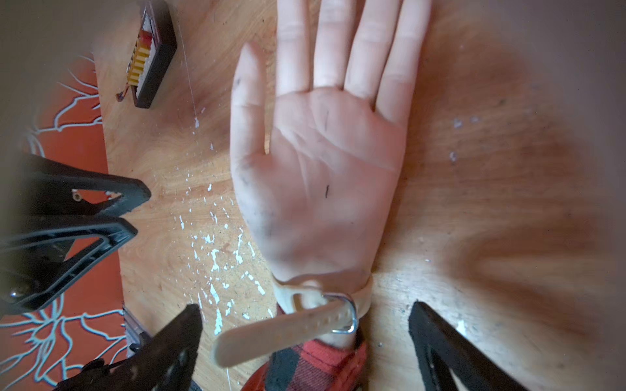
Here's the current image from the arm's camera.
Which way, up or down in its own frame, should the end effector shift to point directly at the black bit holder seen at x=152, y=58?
Go up.

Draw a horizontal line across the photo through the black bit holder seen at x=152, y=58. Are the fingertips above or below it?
In the photo, the fingertips are below the black bit holder seen at x=152, y=58.

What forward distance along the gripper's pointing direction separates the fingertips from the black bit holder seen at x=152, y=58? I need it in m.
0.274 meters forward.

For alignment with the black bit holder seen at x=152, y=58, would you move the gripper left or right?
Pretty sure it's left.

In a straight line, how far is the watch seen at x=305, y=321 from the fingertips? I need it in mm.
About 6 millimeters from the watch seen at x=305, y=321.

